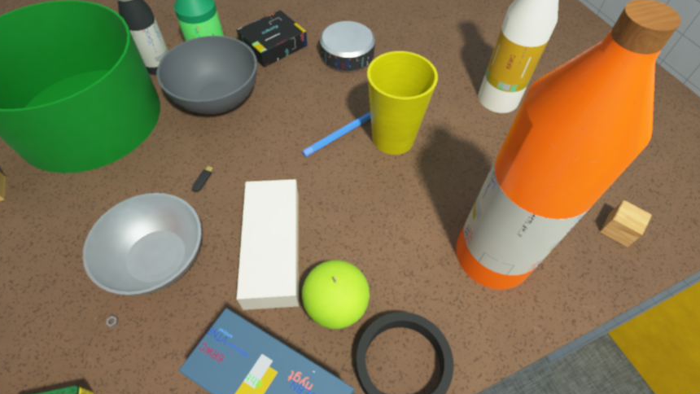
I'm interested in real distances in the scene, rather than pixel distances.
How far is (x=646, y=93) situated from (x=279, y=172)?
407 millimetres

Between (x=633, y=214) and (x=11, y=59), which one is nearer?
(x=633, y=214)

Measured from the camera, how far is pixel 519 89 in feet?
1.96

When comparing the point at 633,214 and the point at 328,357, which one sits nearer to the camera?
the point at 328,357

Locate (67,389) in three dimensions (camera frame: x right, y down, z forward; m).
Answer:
(-0.254, 0.173, 0.390)

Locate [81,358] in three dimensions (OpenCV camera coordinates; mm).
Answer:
(-269, 162, 437)

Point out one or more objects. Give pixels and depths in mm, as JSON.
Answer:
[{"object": "bowl", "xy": [142, 244], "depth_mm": 502}, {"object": "cup", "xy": [395, 111], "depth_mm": 505}, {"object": "pencil", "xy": [336, 135], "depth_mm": 591}]

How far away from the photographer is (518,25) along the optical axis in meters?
0.52

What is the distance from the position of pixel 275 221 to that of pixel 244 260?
0.182 ft

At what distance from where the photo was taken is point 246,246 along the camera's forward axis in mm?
469

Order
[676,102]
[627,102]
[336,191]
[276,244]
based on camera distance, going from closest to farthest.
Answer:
[627,102] → [276,244] → [336,191] → [676,102]

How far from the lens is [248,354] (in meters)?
0.37

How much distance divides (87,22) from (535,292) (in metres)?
0.67

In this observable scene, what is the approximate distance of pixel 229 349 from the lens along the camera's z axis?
1.233ft

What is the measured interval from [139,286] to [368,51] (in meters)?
0.45

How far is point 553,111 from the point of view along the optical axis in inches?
11.52

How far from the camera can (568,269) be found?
497 mm

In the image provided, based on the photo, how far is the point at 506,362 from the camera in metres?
0.44
